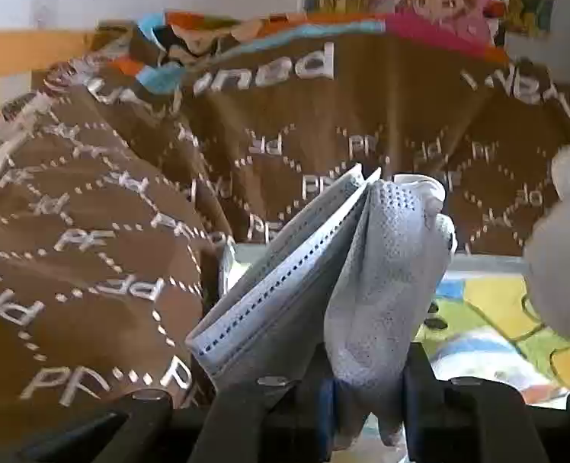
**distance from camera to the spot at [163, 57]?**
90.2cm

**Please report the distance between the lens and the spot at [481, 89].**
69.0cm

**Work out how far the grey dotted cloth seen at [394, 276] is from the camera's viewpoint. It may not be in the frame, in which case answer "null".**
15.1cm

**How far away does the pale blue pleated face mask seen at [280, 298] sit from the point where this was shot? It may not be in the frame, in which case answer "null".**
15.1cm

